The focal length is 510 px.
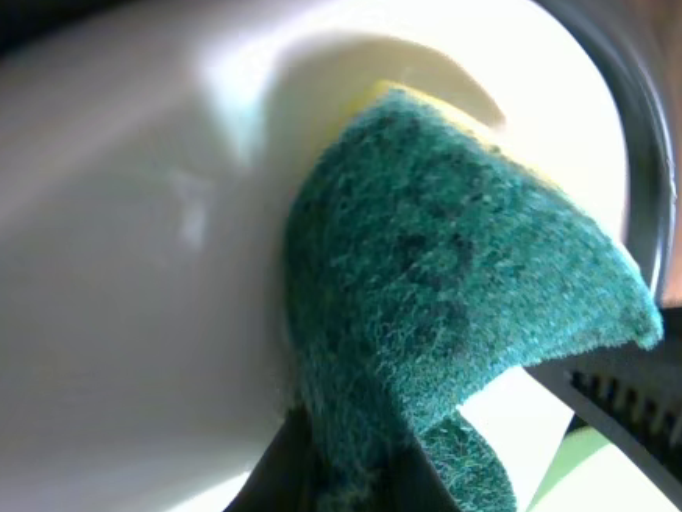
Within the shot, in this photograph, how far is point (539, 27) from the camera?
120 mm

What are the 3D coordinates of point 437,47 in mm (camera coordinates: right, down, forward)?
(21, -45, 107)

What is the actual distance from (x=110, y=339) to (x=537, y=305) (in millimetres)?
87

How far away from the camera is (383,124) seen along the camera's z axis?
0.338 feet

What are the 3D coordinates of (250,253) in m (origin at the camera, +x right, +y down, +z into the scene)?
(-0.018, -0.001, 0.102)

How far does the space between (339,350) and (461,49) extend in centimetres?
7.0

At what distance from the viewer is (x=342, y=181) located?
0.101m

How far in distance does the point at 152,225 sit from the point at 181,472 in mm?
54

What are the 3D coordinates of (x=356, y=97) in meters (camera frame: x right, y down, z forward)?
(0.003, -0.032, 0.103)

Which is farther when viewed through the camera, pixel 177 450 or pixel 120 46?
pixel 177 450

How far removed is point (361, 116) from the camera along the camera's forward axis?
10.4 centimetres

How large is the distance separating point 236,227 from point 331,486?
0.162 feet

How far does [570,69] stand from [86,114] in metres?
0.120

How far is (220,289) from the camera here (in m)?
0.101

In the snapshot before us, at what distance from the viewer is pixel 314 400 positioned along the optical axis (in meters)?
0.093

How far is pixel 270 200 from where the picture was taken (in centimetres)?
10.1

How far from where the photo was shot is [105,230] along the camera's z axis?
84mm

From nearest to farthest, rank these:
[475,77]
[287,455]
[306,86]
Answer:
1. [287,455]
2. [306,86]
3. [475,77]

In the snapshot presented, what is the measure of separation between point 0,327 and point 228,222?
40mm

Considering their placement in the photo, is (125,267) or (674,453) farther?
(674,453)

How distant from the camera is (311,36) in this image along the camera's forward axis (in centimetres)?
8.9

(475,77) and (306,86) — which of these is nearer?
(306,86)

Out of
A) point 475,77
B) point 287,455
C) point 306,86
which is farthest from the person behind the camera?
point 475,77
